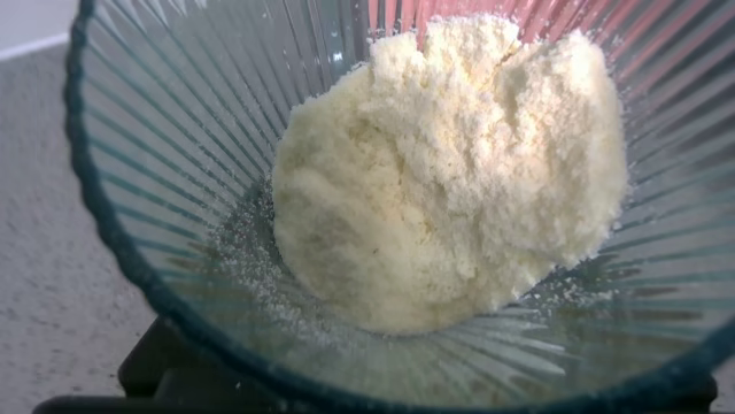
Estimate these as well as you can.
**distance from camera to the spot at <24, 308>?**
That's 233 millimetres.

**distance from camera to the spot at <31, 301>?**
That's 234 millimetres.

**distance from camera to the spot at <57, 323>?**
That's 228 millimetres.

